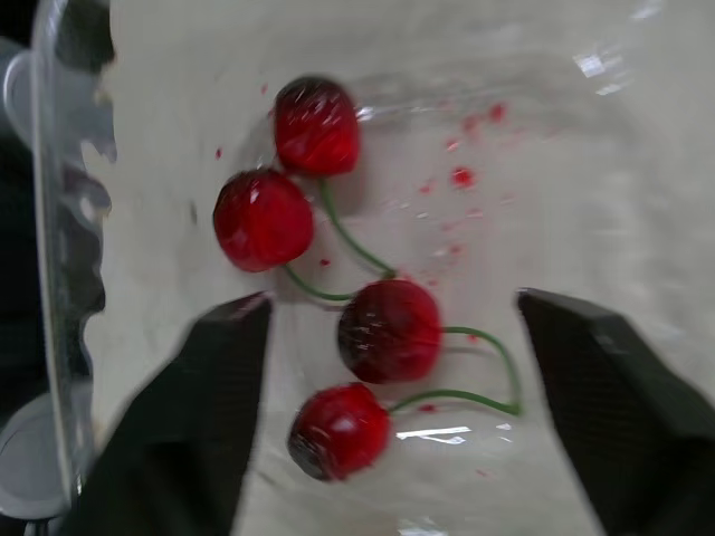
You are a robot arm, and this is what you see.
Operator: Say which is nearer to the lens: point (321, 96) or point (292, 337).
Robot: point (321, 96)
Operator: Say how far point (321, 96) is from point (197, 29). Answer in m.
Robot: 0.068 m
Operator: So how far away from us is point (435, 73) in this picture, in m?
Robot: 0.147 m
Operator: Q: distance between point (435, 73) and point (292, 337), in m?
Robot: 0.101 m
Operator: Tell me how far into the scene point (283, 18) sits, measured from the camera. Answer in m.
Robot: 0.154 m
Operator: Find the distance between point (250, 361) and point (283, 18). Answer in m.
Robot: 0.126 m
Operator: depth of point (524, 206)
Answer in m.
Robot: 0.141 m
